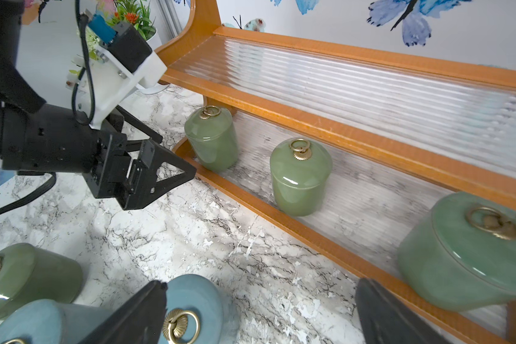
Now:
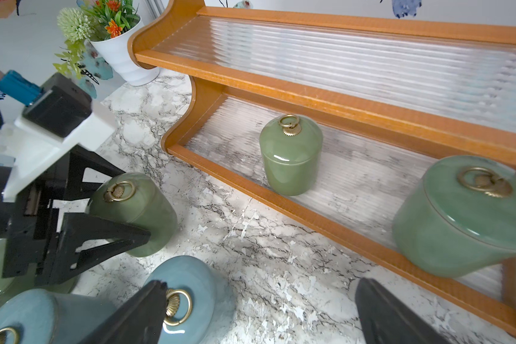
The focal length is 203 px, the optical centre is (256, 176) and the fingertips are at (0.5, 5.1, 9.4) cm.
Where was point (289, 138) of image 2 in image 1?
[299, 162]
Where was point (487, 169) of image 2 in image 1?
[494, 209]
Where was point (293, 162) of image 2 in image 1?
[302, 186]
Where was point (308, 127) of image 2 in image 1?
[318, 152]
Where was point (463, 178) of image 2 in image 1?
[471, 217]
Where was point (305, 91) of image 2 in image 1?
[319, 123]
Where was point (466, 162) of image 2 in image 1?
[474, 200]
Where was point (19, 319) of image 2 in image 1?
[28, 330]
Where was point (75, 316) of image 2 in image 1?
[81, 327]
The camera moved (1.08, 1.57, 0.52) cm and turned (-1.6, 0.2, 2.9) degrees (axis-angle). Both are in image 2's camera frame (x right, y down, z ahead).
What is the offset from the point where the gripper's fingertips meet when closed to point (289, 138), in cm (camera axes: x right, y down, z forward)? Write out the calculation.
Match in image 1: (299, 162)
Lens distortion: small, but non-square pixels can throw off triangulation
Depth by eye ≈ 22.6 cm
Right of the camera ≈ 3.7 cm
Down from the camera ≈ -4.0 cm
Offset = (right, down, depth) - fingertips = (3.7, -4.0, 22.6) - (0.5, 5.1, 9.4) = (3.2, -9.1, 13.2) cm
Would the fingertips close on that exact spot? no
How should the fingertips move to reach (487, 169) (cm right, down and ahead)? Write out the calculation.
Match in image 1: (494, 209)
Lens distortion: small, but non-square pixels can throw off triangulation
Depth by eye ≈ 15.8 cm
Right of the camera = (x - centre x) * depth / focal length = (487 - 256) * 15.8 / 203 = 18.0 cm
Down from the camera = (y - centre y) * depth / focal length = (169 - 176) * 15.8 / 203 = -0.5 cm
Offset = (right, down, depth) - fingertips = (18.0, -0.5, 15.8) - (0.5, 5.1, 9.4) = (17.5, -5.6, 6.4) cm
Would the fingertips close on that exact spot? no
